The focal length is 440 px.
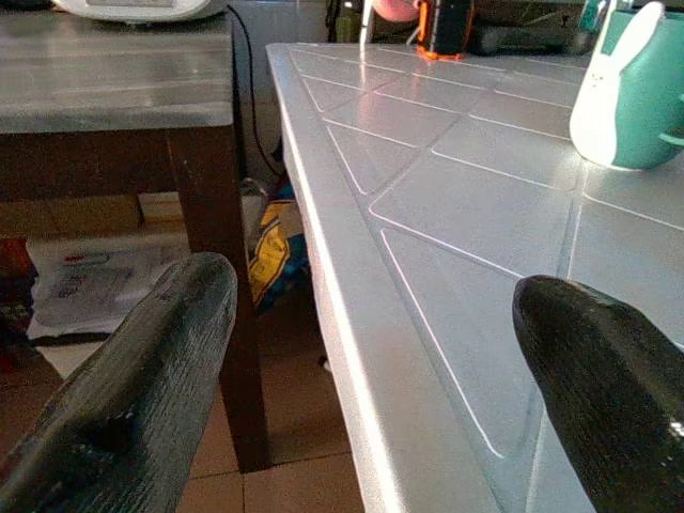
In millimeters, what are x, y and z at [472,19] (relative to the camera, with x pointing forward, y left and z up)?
(658, -191, 359)

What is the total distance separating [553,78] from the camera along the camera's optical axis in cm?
54.6

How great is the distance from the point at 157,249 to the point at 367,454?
904mm

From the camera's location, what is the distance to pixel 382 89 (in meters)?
0.471

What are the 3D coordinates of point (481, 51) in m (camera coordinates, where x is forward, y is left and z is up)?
(0.640, -0.199, 0.301)

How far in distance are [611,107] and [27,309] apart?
120.3 cm

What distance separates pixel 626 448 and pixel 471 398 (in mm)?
82

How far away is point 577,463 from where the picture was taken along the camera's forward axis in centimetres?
7.7

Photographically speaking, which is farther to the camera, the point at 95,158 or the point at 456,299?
the point at 95,158

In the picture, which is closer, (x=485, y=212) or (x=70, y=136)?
(x=485, y=212)

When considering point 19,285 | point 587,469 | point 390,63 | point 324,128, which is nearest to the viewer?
point 587,469

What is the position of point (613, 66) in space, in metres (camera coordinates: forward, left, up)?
(0.282, -0.174, 0.123)

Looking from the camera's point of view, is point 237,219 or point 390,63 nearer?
point 237,219

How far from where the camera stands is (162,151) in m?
0.425

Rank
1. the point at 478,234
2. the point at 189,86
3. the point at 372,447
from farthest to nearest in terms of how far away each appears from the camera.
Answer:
the point at 189,86 → the point at 478,234 → the point at 372,447

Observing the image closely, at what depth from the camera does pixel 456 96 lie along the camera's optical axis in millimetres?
458

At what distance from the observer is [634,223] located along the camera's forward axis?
0.249m

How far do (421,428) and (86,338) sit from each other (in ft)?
2.757

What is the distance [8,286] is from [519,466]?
1176 millimetres

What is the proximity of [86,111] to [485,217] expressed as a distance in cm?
34.8

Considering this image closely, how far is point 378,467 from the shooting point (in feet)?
0.422

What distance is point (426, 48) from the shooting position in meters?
0.620

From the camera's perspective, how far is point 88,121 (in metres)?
0.375
